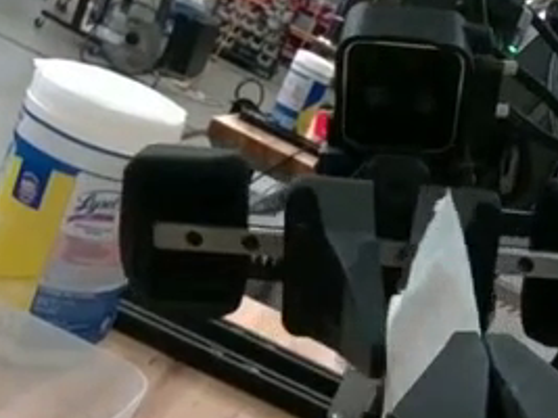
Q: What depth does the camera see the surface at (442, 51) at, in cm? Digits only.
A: 24.2
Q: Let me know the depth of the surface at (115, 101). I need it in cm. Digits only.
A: 50.5
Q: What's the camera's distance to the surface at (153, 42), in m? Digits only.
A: 5.407
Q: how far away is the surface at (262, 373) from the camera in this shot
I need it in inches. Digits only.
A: 24.5
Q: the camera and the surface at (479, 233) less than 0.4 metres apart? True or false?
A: true
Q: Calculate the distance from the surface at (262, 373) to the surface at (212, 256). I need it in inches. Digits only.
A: 15.0
